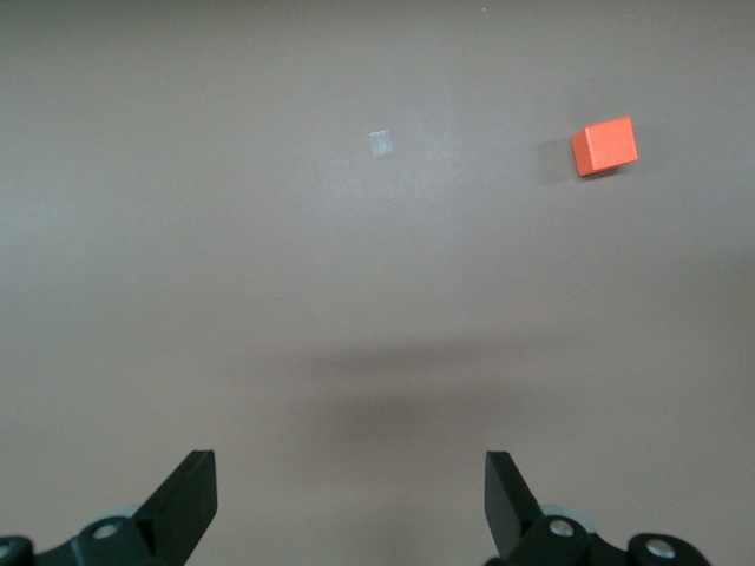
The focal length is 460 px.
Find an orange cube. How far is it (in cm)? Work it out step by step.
Location: (604, 146)
Opposite edges: (598, 123), (610, 168)
Size in the image = √((610 - 598)² + (168 - 123)²) = 47 px
Real size ≈ 5.2 cm
Distance = focal length · real size / size in the image = 460 · 5.2 / 47 = 50.9 cm
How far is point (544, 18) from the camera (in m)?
0.531
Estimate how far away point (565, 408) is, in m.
0.576
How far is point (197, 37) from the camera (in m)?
0.562
